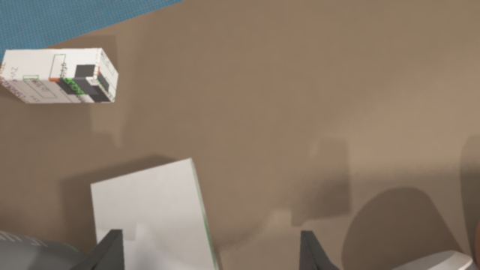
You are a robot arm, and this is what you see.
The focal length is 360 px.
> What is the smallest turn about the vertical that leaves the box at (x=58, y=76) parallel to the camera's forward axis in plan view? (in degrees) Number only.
86
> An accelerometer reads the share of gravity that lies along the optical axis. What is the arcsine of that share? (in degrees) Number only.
68
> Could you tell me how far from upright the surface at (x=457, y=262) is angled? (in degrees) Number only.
36
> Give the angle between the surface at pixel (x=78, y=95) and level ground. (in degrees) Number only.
90
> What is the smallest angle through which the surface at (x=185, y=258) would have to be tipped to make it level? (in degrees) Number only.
0
